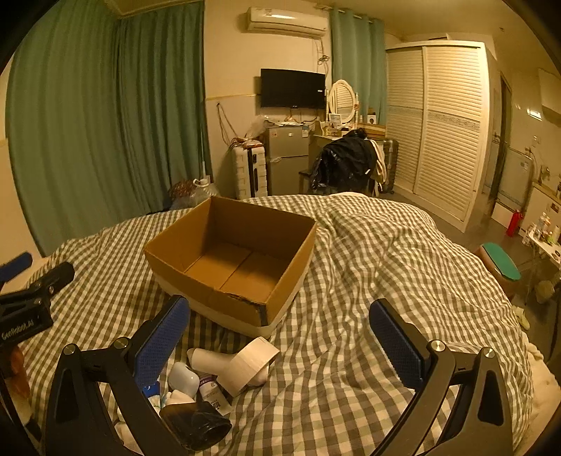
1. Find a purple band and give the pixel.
Purple band not visible.
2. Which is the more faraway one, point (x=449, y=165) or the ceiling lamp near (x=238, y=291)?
Ceiling lamp not found.
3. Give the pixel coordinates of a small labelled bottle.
(x=212, y=389)
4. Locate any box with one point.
(x=240, y=266)
